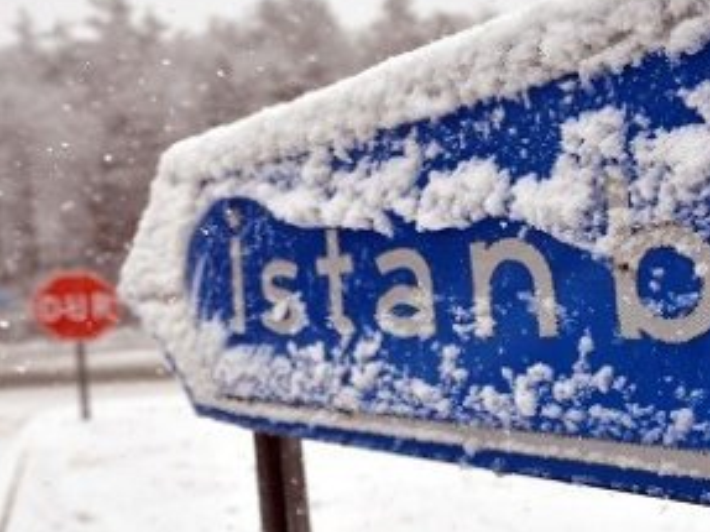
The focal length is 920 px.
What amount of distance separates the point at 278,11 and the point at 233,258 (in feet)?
169

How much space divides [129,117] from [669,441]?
45.4 meters

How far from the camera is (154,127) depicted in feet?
143

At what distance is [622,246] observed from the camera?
2.74ft

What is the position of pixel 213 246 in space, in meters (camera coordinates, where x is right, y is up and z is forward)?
(-0.23, 0.03, 1.51)

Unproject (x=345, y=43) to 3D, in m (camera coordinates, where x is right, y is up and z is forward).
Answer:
(-0.49, 11.77, 49.79)

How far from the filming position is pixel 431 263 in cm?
108

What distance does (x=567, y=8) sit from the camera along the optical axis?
34.4 inches

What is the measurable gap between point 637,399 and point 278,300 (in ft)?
2.13

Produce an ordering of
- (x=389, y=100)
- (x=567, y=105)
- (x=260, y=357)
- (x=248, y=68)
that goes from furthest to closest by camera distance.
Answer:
(x=248, y=68) → (x=260, y=357) → (x=389, y=100) → (x=567, y=105)

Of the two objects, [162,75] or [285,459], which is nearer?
[285,459]

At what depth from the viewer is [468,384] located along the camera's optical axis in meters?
1.05

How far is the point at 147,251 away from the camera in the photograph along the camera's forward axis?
1.64 meters

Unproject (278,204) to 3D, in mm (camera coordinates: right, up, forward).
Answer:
(-108, 86, 1318)

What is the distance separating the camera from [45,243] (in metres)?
47.1

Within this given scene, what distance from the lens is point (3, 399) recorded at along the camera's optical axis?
46.5 feet

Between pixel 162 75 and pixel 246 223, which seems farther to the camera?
pixel 162 75

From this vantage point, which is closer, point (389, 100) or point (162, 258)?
point (389, 100)

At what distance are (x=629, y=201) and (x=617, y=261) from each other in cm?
6

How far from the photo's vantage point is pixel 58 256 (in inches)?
1808

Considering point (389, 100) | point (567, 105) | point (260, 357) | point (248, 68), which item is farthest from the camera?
point (248, 68)

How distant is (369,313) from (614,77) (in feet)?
1.58

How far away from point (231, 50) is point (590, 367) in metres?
50.4
